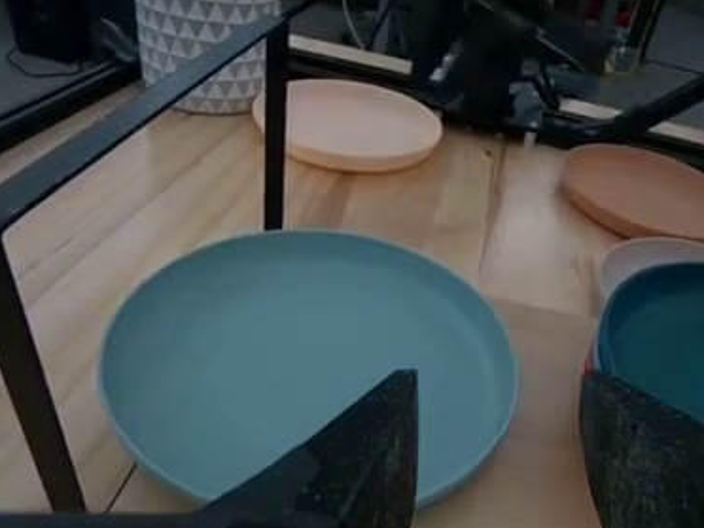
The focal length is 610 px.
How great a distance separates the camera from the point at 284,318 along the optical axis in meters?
0.321

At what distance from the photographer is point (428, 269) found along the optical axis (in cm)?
34.2

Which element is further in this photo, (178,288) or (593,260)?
(593,260)

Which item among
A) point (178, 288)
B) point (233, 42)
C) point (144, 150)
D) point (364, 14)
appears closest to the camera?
point (233, 42)

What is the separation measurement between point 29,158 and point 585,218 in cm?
46.1

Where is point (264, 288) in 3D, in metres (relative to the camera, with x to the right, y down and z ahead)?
(-0.045, 0.013, 0.335)

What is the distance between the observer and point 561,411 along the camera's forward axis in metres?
0.285

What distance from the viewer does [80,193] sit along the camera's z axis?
1.593 ft

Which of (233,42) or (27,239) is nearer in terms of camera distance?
(233,42)

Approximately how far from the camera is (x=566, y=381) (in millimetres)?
303

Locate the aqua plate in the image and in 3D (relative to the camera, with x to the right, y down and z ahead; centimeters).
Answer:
(307, 356), at (-2.0, 4.5, 30.1)

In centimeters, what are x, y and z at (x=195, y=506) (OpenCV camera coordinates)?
(-5.5, 8.7, 22.7)

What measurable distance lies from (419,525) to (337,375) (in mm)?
84

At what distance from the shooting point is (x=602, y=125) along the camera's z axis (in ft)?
2.189

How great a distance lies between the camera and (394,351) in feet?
1.010

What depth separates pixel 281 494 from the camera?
6.4 centimetres

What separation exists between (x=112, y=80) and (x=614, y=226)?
49.6 cm

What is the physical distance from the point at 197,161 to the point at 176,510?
367mm
